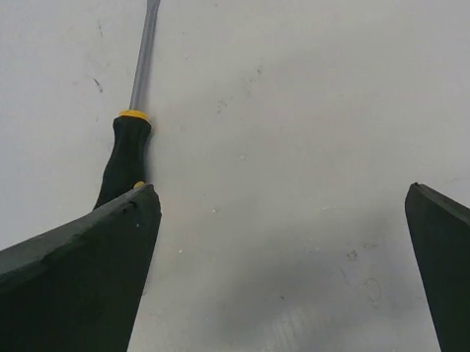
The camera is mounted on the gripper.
If I push the thin metal shaft seen at x=146, y=50 from its right side, will it move toward the centre or away from the centre of the photo? away from the centre
If the picture were flipped upside down, would the thin metal shaft seen at x=146, y=50 be below the black handle seen at x=125, y=174? yes
